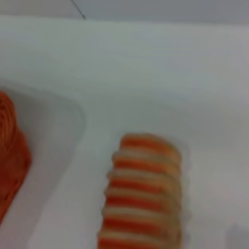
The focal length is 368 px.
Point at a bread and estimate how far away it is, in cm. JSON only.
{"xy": [145, 194], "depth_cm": 28.8}
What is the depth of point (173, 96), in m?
0.362
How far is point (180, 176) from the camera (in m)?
0.320
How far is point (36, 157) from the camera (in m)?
0.402
